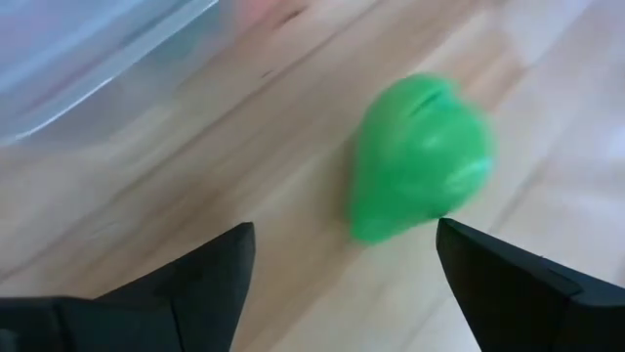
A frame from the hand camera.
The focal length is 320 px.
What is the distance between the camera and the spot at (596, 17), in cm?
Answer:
I'd estimate 21.2 cm.
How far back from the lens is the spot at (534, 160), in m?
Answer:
It's 0.178 m away.
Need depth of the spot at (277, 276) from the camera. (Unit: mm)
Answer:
It's roughly 122 mm from the lens.
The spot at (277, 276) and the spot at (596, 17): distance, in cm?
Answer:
About 26.7 cm.
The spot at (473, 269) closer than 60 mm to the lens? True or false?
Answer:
False.
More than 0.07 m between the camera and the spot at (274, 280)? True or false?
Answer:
True.
